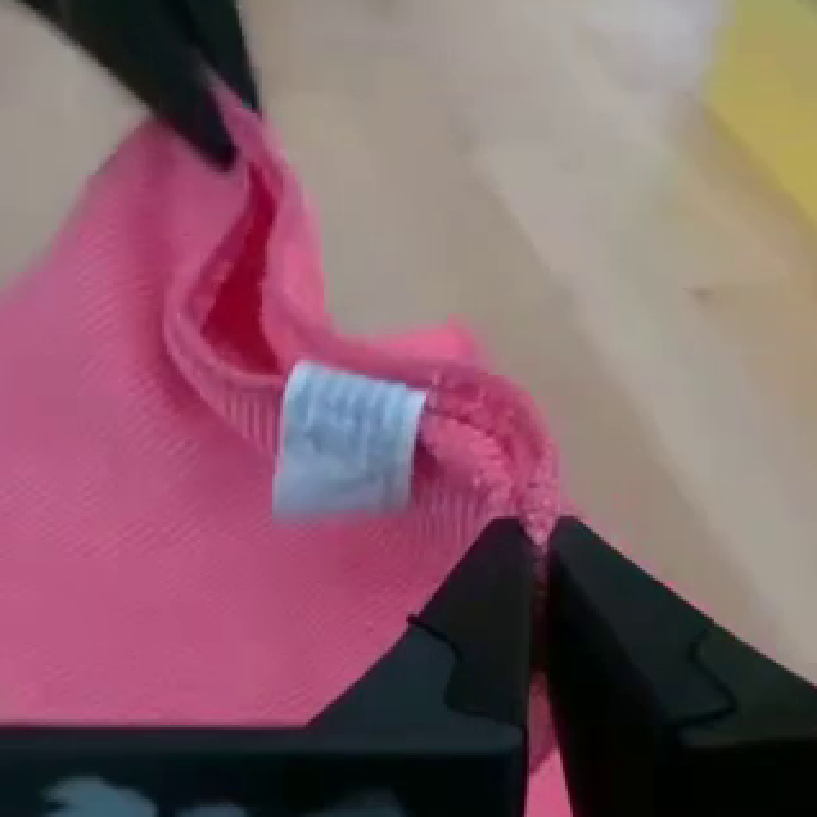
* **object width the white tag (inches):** 0.7
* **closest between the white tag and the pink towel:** white tag
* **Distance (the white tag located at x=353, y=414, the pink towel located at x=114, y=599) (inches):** 3.3
